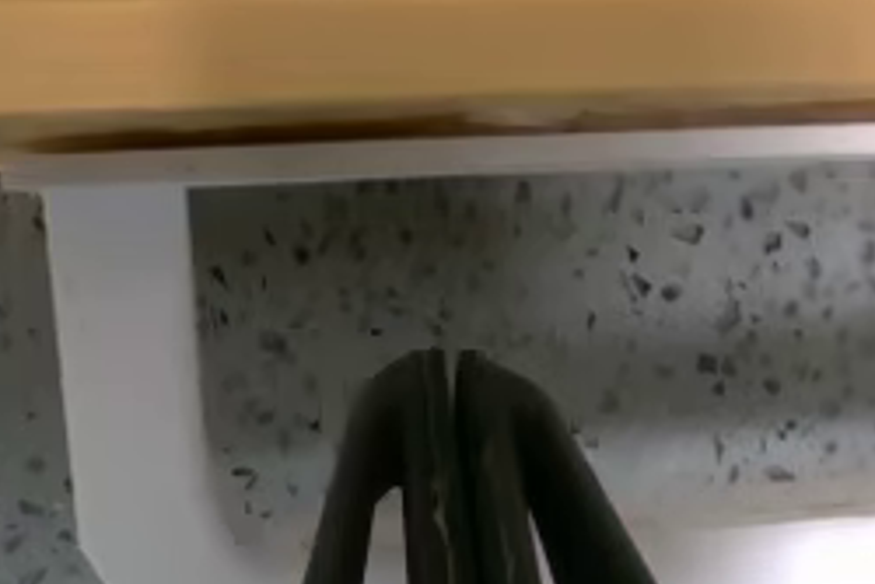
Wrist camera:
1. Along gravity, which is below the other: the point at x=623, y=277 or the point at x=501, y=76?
It's the point at x=623, y=277.
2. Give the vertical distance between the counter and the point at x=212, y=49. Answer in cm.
Its height is 7.9 centimeters.
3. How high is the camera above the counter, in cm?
The camera is at 16.5 centimeters.
